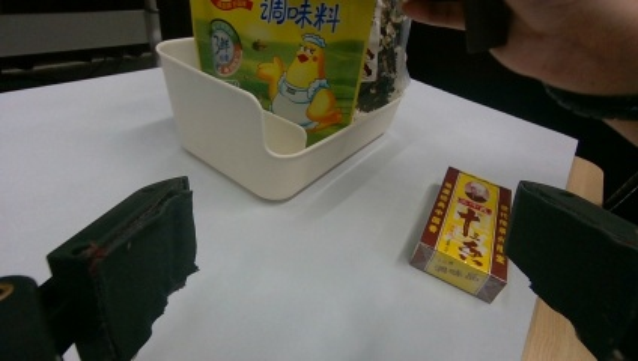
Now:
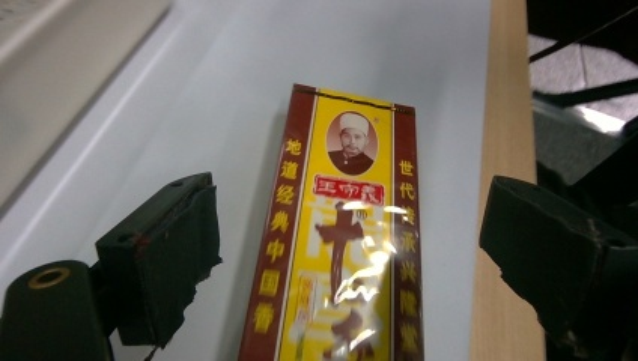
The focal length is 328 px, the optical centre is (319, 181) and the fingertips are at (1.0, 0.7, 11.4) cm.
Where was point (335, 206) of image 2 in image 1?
[467, 208]
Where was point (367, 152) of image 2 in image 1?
[484, 197]
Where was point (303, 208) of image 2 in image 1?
[451, 204]
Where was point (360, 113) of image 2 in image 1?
[481, 184]
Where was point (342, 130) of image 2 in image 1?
[472, 186]
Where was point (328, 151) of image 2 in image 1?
[465, 191]
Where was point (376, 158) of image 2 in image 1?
[489, 200]
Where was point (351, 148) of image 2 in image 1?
[476, 193]
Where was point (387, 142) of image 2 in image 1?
[495, 197]
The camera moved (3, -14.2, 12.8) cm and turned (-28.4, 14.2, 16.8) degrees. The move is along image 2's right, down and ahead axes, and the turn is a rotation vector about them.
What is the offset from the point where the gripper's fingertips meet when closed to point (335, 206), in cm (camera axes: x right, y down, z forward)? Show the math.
In image 1: (467, 208)
Lens distortion: small
Corrected for the turn = (467, 208) rotated by (28.4, -14.2, -16.8) degrees = (365, 8)
Shift in y = 8 - 206 = -198 px
Pixels from centre = 8 - 181 = -173 px
Depth = (focal length * move down - pixels from centre * move ahead) / shift = (328 * (-14.2) - (-173) * 12.8) / (-198) = (-4657.6 - (-2214.4)) / (-198) = -2443.2 / (-198) = 12.3 cm
Right of the camera = (x - centre x) * depth / focal length = (335 - 319) * 12.3 / 328 = 0.6 cm
Down from the camera = (y - centre y) * depth / focal length = (206 - 181) * 12.3 / 328 = 0.9 cm
From the fingertips = (right, down, depth) - fingertips = (0.6, 0.9, 12.3) - (1.0, 0.7, 11.4) = (-0.4, 0.2, 0.9) cm
Would closing now pinch that exact spot? maybe
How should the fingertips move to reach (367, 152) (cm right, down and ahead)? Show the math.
In image 1: (484, 197)
Lens distortion: small
Corrected for the turn = (484, 197) rotated by (28.4, -14.2, -16.8) degrees = (379, -9)
Shift in y = -9 - 152 = -161 px
Pixels from centre = -9 - 181 = -190 px
Depth = (focal length * move down - pixels from centre * move ahead) / shift = (328 * (-14.2) - (-190) * 12.8) / (-161) = (-4657.6 - (-2432)) / (-161) = -2225.6 / (-161) = 13.8 cm
Right of the camera = (x - centre x) * depth / focal length = (367 - 319) * 13.8 / 328 = 2.0 cm
Down from the camera = (y - centre y) * depth / focal length = (152 - 181) * 13.8 / 328 = -1.2 cm
From the fingertips = (right, down, depth) - fingertips = (2.0, -1.2, 13.8) - (1.0, 0.7, 11.4) = (1.0, -1.9, 2.4) cm
Would closing now pinch that exact spot? no
